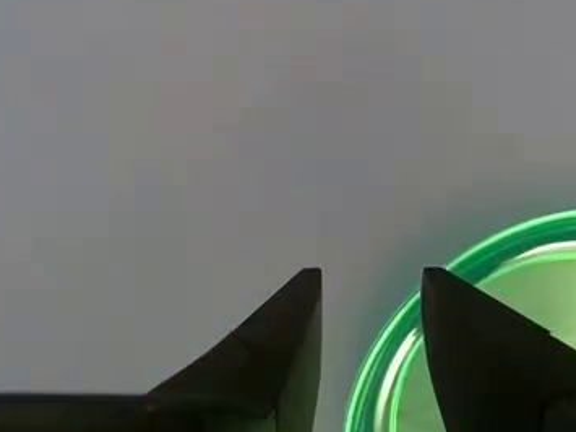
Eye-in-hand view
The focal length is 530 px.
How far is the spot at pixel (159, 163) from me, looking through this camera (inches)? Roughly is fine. about 6 inches
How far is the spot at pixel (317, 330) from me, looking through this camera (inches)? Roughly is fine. about 3 inches
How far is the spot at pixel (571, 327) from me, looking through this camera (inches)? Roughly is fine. about 7 inches
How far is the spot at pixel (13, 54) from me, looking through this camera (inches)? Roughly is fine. about 6 inches
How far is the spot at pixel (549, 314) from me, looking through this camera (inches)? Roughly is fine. about 7 inches
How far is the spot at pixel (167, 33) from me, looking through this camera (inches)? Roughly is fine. about 6 inches
